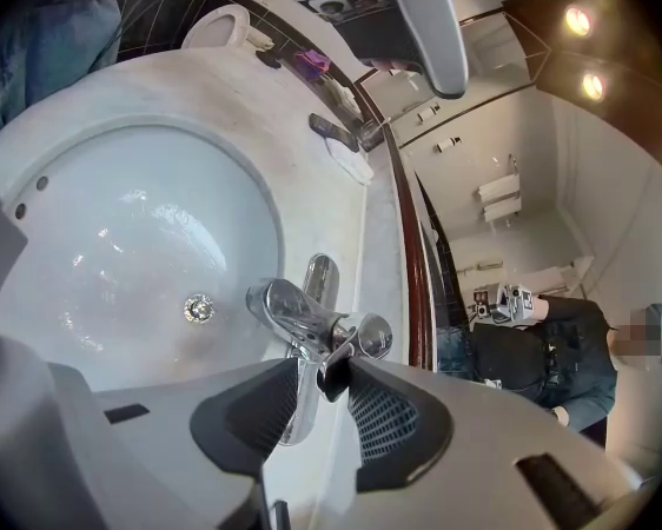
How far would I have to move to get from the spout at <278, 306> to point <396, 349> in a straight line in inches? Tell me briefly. Approximately 7.8 inches.
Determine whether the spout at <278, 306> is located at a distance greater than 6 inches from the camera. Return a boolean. False
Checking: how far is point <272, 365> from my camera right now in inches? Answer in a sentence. The camera is 3.4 inches from point <272, 365>.
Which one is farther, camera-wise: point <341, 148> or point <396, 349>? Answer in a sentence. Point <341, 148> is further away.
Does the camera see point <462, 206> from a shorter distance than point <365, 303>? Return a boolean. False
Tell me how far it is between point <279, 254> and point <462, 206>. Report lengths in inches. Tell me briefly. About 68.5 inches apart.
